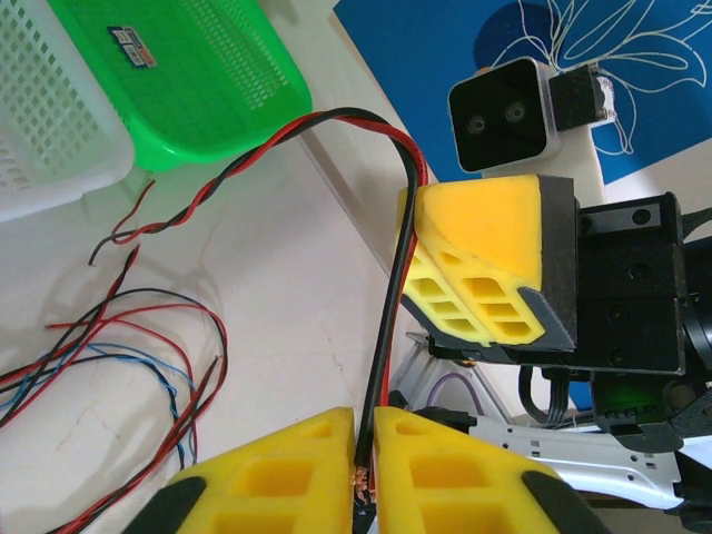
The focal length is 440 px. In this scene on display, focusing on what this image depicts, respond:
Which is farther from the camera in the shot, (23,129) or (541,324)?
(23,129)

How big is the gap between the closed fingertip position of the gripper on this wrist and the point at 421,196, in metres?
0.061

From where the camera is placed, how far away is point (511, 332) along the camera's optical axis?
142 millimetres

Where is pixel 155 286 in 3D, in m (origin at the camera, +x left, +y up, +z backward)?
(0.204, -0.020, -0.440)

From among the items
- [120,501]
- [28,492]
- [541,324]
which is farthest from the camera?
[120,501]

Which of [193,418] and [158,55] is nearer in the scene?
[193,418]

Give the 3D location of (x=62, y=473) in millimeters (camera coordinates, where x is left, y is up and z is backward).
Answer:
(229, -161, -337)

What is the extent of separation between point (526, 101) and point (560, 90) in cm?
1.4

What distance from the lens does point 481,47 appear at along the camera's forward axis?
1.884 ft

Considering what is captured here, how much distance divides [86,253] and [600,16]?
0.611 meters

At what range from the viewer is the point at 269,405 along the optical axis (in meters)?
0.484

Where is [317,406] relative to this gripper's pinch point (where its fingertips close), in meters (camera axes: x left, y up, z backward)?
(0.049, -0.135, -0.435)

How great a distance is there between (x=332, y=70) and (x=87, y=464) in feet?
1.982

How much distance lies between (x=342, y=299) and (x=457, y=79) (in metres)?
0.347

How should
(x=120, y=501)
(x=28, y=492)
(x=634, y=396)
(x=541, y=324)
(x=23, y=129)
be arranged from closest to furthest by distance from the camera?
(x=541, y=324) → (x=634, y=396) → (x=28, y=492) → (x=120, y=501) → (x=23, y=129)

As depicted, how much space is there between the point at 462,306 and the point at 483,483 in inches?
3.08

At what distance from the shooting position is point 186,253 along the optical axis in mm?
478

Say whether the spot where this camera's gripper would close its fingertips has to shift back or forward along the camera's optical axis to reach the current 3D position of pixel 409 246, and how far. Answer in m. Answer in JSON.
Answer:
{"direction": "forward", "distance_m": 0.023}

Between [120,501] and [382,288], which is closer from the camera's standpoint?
[120,501]

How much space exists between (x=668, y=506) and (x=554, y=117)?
0.409 m

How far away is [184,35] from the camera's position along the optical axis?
1.900 ft

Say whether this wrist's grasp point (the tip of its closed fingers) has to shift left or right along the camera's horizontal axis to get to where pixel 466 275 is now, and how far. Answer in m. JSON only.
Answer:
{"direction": "right", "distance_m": 0.029}

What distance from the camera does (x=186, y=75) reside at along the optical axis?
1.834 ft

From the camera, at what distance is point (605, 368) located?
146mm

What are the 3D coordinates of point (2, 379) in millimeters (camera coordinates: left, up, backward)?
(269, -86, -329)

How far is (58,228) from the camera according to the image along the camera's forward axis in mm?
396

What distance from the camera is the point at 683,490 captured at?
39.6cm
